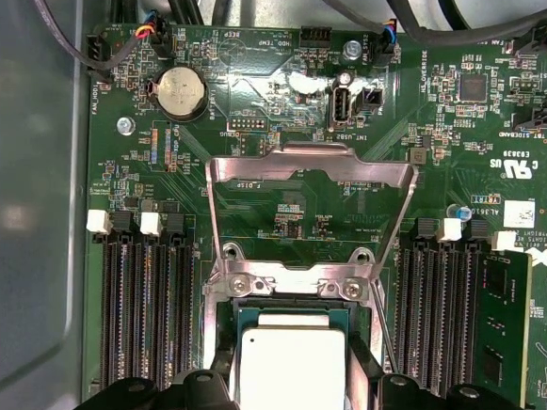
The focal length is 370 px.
> What's the range from the camera to the surface at (120, 167)?
A) 160 millimetres
B) 96 millimetres
A
> How distant is the cpu at pixel (291, 363) from the green board at pixel (254, 42)?
A) 94 millimetres
B) 135 millimetres
B
> Work out how far the socket at pixel (280, 303) is from the coin battery at pixel (180, 90).
A) 98 millimetres
B) 69 millimetres
A
> Camera-to-cpu at pixel (291, 363) range?
A) 147 millimetres
B) 272 millimetres
A
> Is the camera more than 300 millimetres away from the surface at (276, 238)?
A) No
B) Yes
A
